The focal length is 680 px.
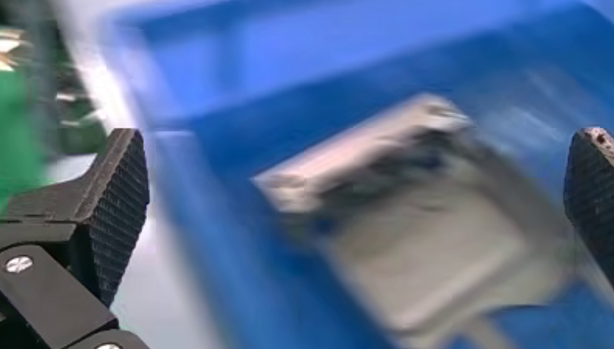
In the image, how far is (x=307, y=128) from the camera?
364mm

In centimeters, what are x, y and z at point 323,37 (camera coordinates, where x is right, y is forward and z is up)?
(0.9, 38.0, 7.8)

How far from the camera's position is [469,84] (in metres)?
0.40

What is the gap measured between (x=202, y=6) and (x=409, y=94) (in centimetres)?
13.1

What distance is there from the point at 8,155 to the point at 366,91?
1.563ft

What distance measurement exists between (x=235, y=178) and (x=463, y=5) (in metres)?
0.19

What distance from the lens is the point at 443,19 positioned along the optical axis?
41.4 cm

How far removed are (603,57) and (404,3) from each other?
5.49 inches

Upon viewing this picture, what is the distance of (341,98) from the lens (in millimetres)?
383

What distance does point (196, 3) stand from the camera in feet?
1.09

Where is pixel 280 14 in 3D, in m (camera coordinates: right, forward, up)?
(-0.014, 0.357, 0.086)

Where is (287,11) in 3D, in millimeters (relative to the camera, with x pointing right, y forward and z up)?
(-10, 359, 88)

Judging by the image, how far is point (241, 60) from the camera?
0.36m

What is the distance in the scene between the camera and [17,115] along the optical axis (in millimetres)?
759

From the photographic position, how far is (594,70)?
0.41m

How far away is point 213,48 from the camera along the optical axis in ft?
1.15
